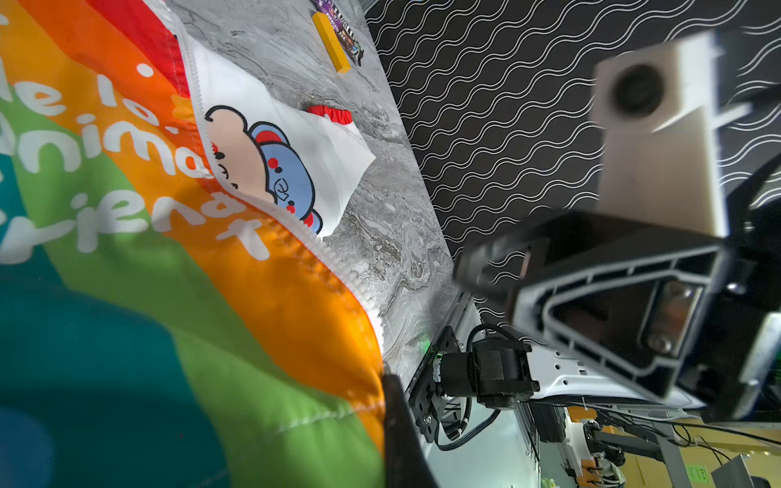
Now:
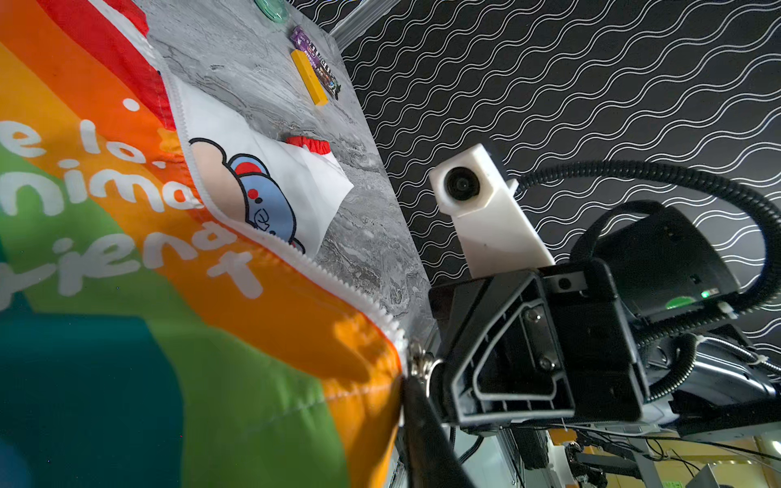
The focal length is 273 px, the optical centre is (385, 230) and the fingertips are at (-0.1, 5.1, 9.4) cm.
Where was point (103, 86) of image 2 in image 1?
[119, 50]
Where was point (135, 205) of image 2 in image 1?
[148, 164]
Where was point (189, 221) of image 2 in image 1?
[198, 189]
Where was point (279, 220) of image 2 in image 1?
[298, 190]
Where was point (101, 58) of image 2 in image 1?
[117, 22]
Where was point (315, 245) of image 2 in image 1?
[334, 217]
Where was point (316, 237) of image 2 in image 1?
[336, 209]
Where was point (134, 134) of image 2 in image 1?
[149, 98]
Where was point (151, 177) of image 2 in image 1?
[165, 140]
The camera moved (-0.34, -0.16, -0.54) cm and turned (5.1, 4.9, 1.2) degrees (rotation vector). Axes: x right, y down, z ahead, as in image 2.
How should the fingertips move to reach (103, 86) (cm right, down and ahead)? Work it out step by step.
Match in image 1: (119, 50)
Lens distortion: small, but non-square pixels can throw off triangulation
Estimated depth ~ 16.7 cm
Right of the camera ~ -17.4 cm
Down from the camera ~ -8.3 cm
From the fingertips = (right, down, depth) - fingertips = (-17.4, -8.3, 16.7) - (-0.1, 5.1, 9.4) = (-17.3, -13.4, 7.3) cm
Would closing now pinch that exact spot? no
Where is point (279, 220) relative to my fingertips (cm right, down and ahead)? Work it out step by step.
Match in image 1: (298, 190)
Lens distortion: small
Corrected for the turn = (298, 190) rotated by (-5.1, -4.9, -1.2) degrees = (272, 216)
Shift in x = 272 - 279 = -7 px, too small to triangulate
Estimated depth ~ 27.6 cm
Right of the camera = (x - centre x) * depth / focal length = (279 - 385) * 27.6 / 273 = -10.7 cm
Down from the camera = (y - centre y) * depth / focal length = (220 - 230) * 27.6 / 273 = -1.0 cm
From the fingertips = (right, down, depth) - fingertips = (-10.7, -1.0, 27.6) - (-0.1, 5.1, 9.4) = (-10.6, -6.1, 18.2) cm
Would closing now pinch that exact spot? no
